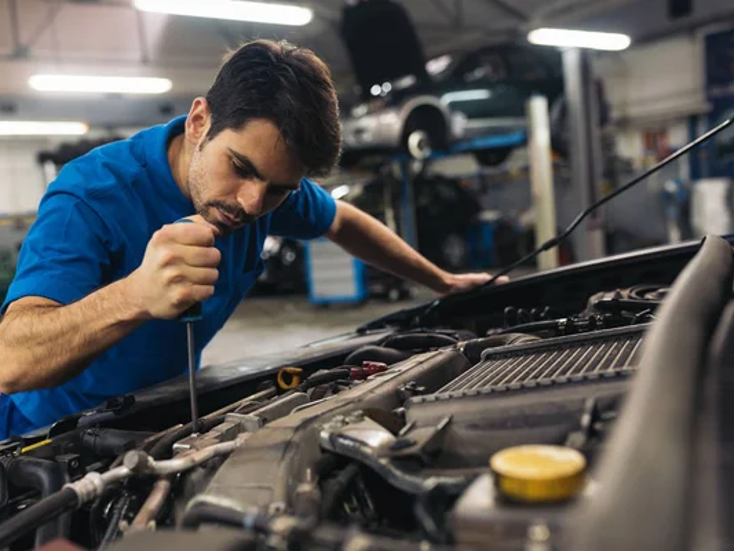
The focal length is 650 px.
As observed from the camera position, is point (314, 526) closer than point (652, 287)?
Yes

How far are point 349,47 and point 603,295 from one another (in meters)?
5.15

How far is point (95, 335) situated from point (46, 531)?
1.22ft

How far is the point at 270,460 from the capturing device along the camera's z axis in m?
0.70

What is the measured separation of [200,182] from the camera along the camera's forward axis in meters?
1.29

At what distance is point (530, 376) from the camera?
2.64 feet

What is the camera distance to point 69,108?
958cm

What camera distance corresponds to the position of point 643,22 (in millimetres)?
9437

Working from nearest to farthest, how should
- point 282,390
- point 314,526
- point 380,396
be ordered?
point 314,526
point 380,396
point 282,390

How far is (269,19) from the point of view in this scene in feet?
18.3

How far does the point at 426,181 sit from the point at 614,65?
4.47 m

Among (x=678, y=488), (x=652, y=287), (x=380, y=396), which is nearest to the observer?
(x=678, y=488)

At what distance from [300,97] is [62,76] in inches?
237

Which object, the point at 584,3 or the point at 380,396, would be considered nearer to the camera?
the point at 380,396

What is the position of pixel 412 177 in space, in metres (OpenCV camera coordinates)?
(0.54, -1.17, 7.72)

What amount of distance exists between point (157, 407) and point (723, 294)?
0.90 metres

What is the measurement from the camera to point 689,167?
9.38 meters

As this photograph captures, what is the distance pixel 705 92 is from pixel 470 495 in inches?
399

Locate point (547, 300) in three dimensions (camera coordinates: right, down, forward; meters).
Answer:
(0.44, 0.06, 1.59)

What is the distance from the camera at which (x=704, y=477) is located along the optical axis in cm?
48

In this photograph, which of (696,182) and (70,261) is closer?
(70,261)

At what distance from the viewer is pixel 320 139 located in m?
1.29

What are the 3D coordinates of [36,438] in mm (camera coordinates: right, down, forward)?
(-531, 262, 1029)
